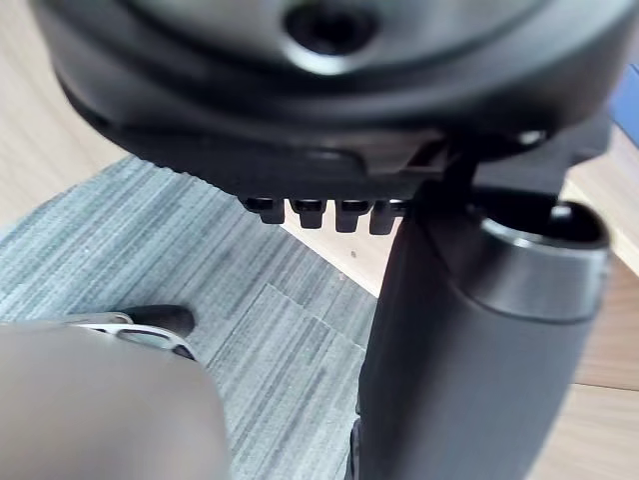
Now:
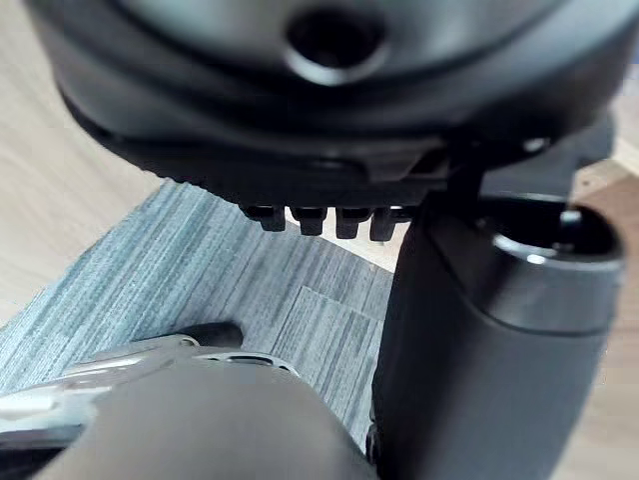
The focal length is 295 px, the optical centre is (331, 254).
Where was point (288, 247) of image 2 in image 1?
[259, 241]
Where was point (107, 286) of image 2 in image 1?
[57, 247]
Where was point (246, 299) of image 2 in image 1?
[205, 286]
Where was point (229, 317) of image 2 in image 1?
[184, 302]
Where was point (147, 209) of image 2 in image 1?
[116, 174]
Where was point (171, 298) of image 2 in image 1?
[124, 272]
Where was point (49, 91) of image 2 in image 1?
[21, 31]
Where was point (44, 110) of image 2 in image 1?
[13, 50]
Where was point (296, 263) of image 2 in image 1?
[265, 259]
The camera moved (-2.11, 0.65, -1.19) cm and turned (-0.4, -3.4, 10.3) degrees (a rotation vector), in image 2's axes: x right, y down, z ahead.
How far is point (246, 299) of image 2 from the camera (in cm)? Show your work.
Same point in image 1: (205, 286)
Lens distortion: small
Corrected for the turn = (205, 286) rotated by (0.4, 3.4, -10.3) degrees = (233, 303)
Parallax in x = 233 − 246 = -13 px
Pixels from centre = 233 − 331 = -98 px
Depth = (focal length × move right − pixels from centre × move ahead) ÷ parallax = (295 × (-2.11) − (-98) × (-1.19)) ÷ (-13) = (-622.45 − 116.62) ÷ (-13) = -739.07 ÷ (-13) = 56.9 cm
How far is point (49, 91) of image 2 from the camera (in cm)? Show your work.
Same point in image 1: (21, 31)
Lens distortion: too large to triangulate
Estimated depth ≈ 26.7 cm
